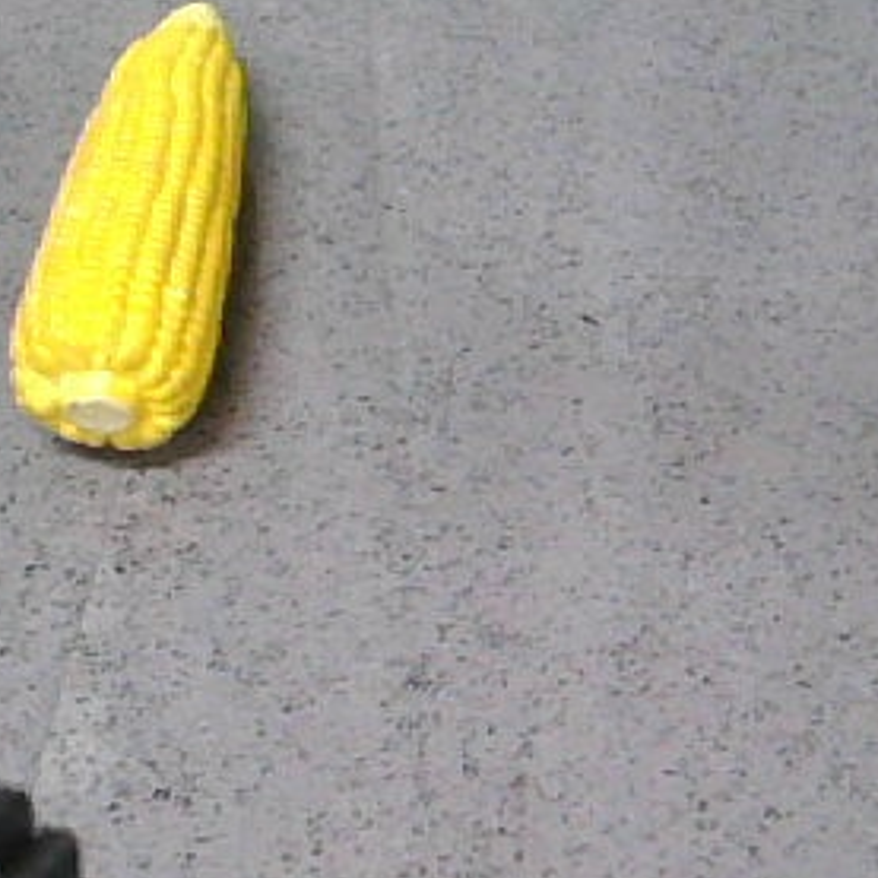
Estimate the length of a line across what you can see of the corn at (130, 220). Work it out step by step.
Physical size ≈ 4.6 cm
Edge pixels: (57, 202), (229, 245)
Apparent size = sqrt((229 - 57)^2 + (245 - 202)^2) = 177 px
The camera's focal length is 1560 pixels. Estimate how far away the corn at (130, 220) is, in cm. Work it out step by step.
Depth = focal length * physical size / apparent size = 1560 * 4.6 / 177 = 40.5 cm
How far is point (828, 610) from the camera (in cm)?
38.8
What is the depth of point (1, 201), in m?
0.489
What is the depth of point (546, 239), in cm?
48.1
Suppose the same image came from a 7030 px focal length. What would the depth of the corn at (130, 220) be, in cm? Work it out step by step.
Depth = focal length * physical size / apparent size = 7030 * 4.6 / 177 = 182.7 cm
